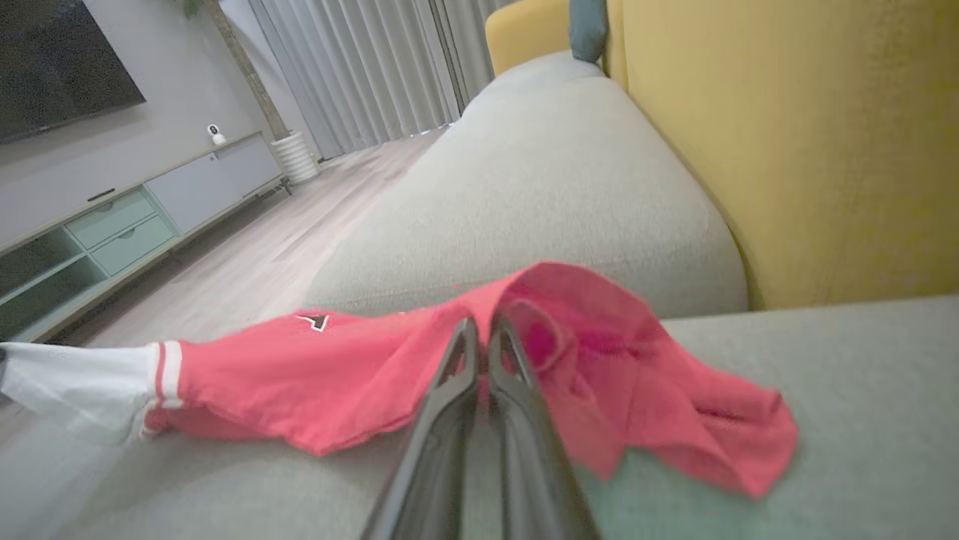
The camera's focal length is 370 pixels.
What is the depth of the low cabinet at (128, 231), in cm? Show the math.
Physical span ≈ 38.9 cm
Opposite edges: (108, 192), (146, 267)
Span in pixels = √((146 - 108)² + (267 - 192)²) = 84 px
Distance = focal length · physical span / span in pixels = 370 · 38.9 / 84 = 171.3 cm
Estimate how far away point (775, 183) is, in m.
0.33
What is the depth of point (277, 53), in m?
3.28
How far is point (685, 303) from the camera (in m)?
0.36
